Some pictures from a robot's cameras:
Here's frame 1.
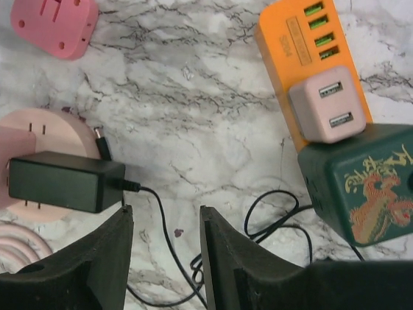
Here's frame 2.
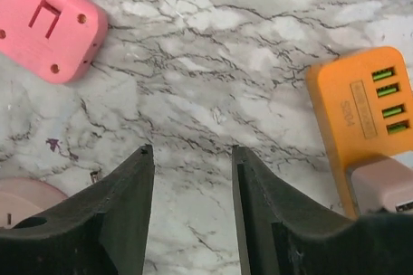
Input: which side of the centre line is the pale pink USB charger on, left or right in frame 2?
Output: left
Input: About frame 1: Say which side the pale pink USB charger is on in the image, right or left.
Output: right
